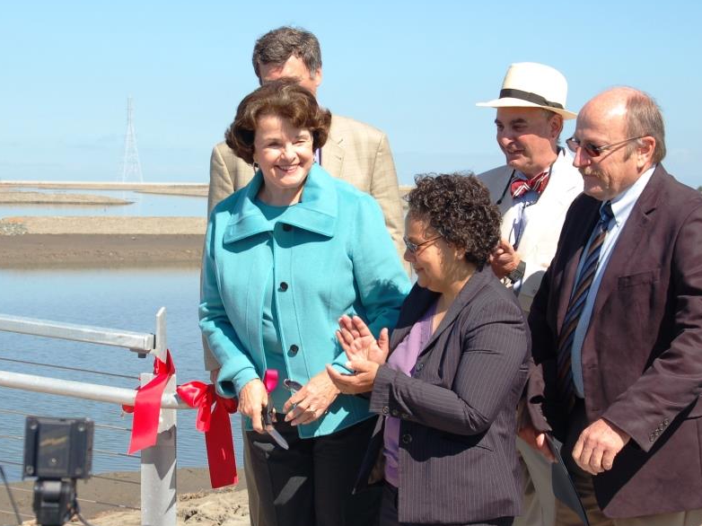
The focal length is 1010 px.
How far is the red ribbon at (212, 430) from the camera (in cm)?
322.3
